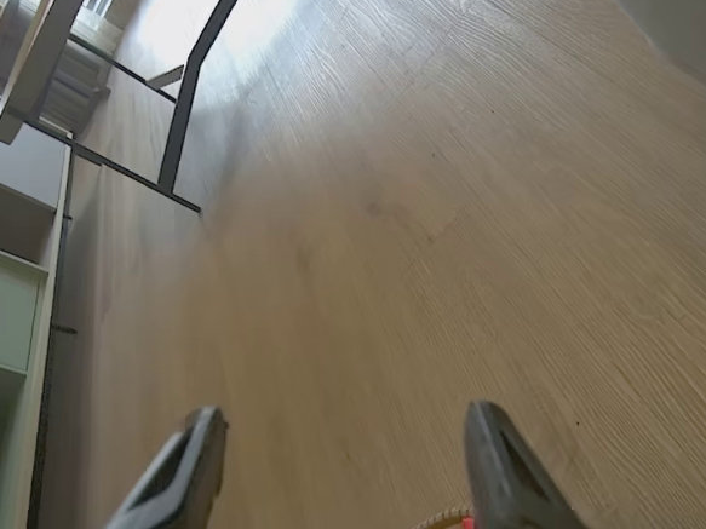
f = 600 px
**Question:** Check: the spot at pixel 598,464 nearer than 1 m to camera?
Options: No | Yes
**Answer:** Yes

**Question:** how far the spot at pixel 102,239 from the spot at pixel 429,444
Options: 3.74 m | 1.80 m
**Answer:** 1.80 m

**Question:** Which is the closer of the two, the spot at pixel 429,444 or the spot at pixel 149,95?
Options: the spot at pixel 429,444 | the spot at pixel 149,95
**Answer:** the spot at pixel 429,444

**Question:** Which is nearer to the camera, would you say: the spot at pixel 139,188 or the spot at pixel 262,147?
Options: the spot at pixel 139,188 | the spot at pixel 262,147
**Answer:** the spot at pixel 262,147

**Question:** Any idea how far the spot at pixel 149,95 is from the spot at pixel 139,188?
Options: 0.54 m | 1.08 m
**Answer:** 0.54 m

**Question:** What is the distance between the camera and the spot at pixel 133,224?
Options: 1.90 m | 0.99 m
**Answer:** 1.90 m

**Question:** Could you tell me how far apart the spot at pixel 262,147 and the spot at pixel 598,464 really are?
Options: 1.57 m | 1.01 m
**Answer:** 1.01 m

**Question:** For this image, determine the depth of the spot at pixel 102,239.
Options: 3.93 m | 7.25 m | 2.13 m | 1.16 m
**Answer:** 2.13 m

